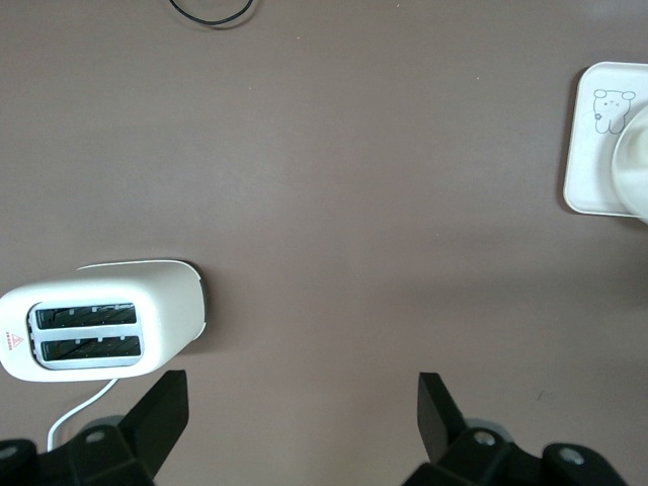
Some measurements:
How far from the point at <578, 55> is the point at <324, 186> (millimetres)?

Approximately 428 mm.

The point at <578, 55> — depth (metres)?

0.582 m, roughly.

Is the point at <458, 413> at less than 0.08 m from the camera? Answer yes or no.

No

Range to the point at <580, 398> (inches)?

Its depth is about 24.9 in.

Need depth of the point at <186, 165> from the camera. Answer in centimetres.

61.8 cm, roughly.

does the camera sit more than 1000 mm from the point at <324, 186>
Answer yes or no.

No

